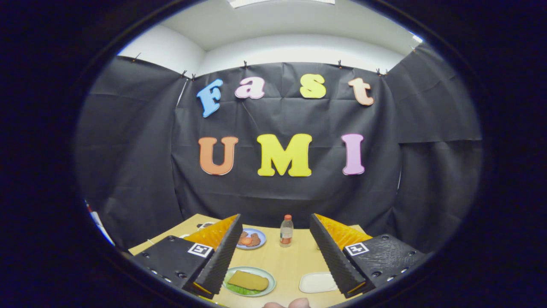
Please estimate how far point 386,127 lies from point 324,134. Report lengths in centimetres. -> Approximately 53.1 centimetres
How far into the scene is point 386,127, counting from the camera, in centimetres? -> Approximately 76.7 centimetres
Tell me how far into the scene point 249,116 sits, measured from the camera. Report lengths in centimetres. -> Approximately 92.1 centimetres
